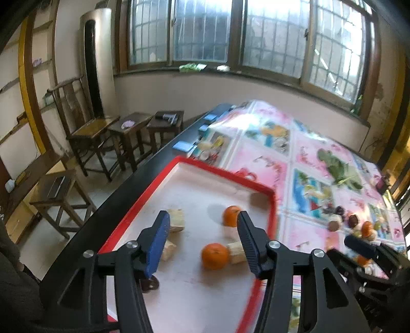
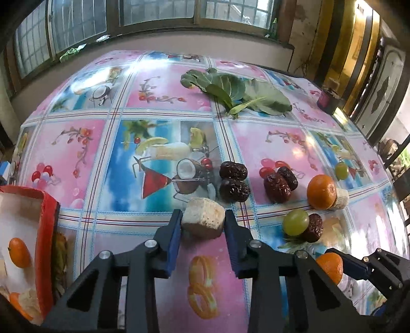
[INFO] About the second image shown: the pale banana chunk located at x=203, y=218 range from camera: 10.1 cm.
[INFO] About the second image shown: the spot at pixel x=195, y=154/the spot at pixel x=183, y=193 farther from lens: The spot at pixel x=195, y=154.
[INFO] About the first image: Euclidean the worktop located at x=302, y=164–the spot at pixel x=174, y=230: 34.5 cm.
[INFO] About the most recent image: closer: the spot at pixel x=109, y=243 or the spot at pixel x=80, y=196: The spot at pixel x=109, y=243.
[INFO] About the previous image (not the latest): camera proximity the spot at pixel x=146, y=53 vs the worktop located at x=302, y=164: The worktop located at x=302, y=164.
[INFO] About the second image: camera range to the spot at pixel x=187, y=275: 10.1 cm.
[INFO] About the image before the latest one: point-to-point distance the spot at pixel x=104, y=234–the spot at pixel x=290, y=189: 37.0 cm.
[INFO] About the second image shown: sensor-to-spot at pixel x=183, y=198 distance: 13.9 cm.
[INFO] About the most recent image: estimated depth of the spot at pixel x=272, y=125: 21.5 cm.
